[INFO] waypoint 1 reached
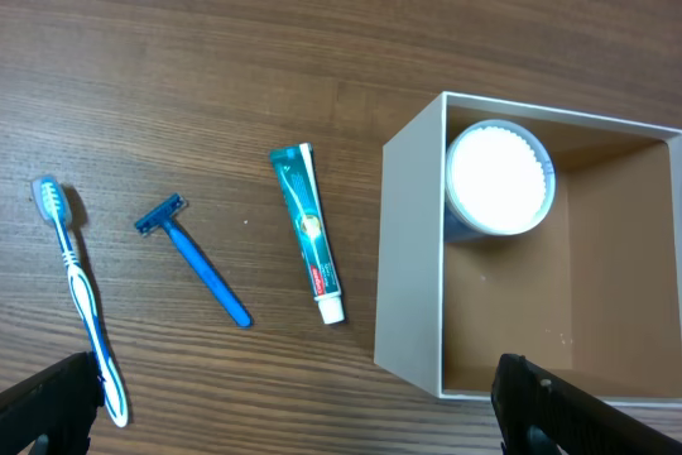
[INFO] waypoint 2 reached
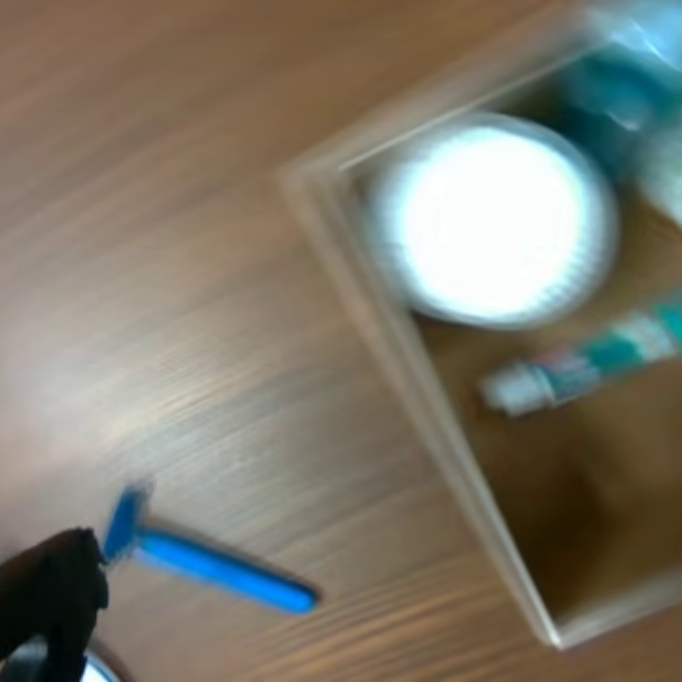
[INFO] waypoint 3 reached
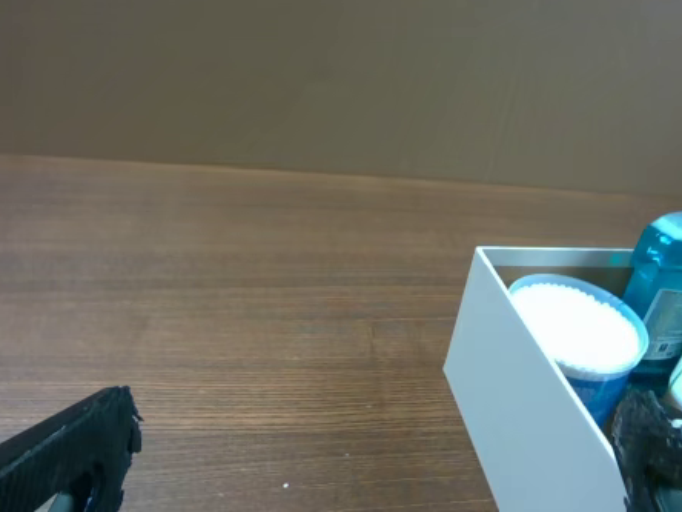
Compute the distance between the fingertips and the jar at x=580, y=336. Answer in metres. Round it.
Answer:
0.22
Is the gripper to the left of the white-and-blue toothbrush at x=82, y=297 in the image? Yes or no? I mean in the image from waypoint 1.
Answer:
no
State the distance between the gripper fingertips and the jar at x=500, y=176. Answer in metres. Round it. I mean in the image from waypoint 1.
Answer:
0.24
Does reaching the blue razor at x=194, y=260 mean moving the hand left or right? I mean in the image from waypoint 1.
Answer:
left
